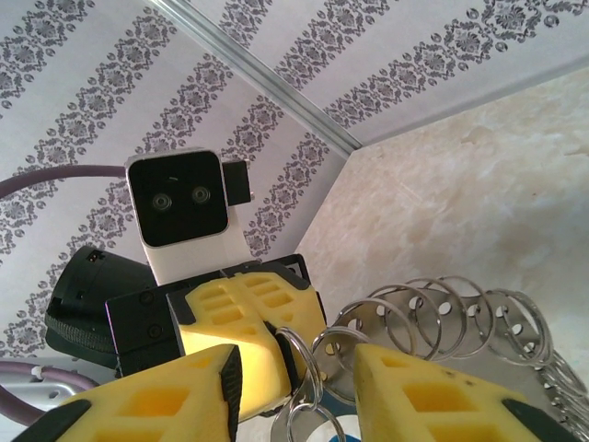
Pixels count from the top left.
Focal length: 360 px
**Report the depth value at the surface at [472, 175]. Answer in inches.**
16.4 inches

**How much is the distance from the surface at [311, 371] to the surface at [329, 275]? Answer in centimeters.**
47.0 centimeters

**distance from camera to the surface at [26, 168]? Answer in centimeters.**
63.4 centimeters

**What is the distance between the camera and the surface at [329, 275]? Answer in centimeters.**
57.0 centimeters

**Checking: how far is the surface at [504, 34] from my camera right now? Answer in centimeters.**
42.1 centimeters

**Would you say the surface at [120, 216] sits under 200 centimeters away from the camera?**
Yes

